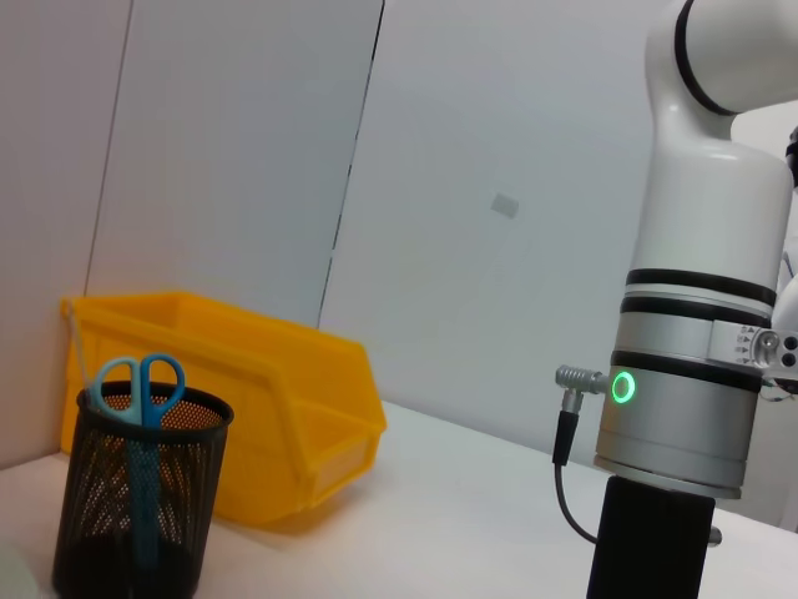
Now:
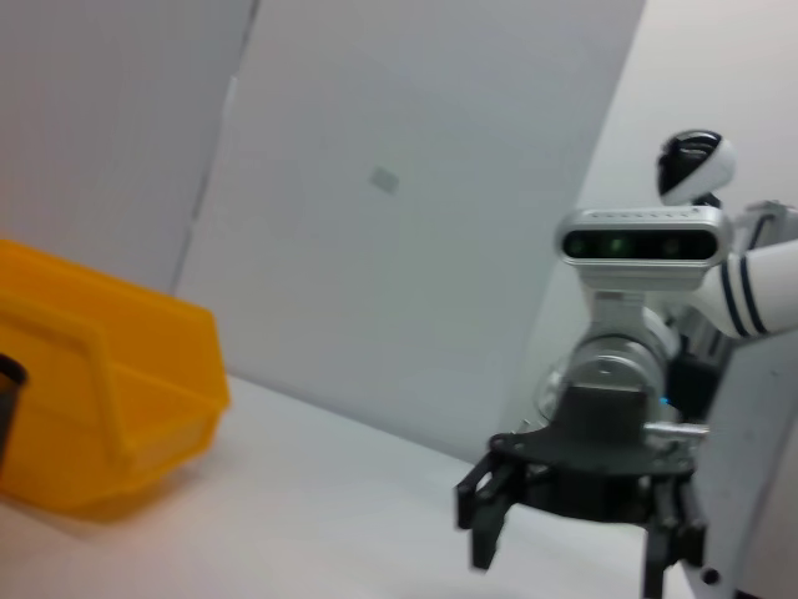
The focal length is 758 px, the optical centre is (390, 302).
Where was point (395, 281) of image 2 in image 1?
[525, 300]
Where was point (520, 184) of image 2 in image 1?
[641, 195]
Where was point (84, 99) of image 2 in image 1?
[233, 163]
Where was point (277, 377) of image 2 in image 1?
[419, 399]
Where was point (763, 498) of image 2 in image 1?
out of view
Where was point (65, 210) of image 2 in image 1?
[224, 262]
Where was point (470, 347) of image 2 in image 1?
[605, 358]
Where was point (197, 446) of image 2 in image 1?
[362, 465]
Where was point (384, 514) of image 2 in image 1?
[536, 523]
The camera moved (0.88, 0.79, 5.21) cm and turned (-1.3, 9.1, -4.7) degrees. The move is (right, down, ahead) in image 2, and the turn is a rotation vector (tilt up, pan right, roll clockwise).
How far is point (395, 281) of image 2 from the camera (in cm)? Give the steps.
Same point in image 1: (525, 300)
Lens distortion: small
Without the rotation = (525, 300) rotated by (1.3, -9.1, 4.7) degrees = (404, 289)
Parallax in x = 404 − 395 = 9 px, too small to triangulate
Depth by eye ≈ 82.7 cm
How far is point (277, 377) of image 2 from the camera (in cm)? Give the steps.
Same point in image 1: (419, 399)
Lens distortion: small
Without the rotation = (419, 399) rotated by (1.3, -9.1, 4.7) degrees = (291, 379)
Parallax in x = 291 − 277 = 14 px
Pixels from centre = 291 − 390 = -99 px
Depth = (focal length × move right − pixels from centre × move ahead) / parallax = (758 × 0.88 − (-99) × 5.21) / 14 = (667.04 − (-515.79)) / 14 = 1182.83 / 14 = 84.5 cm
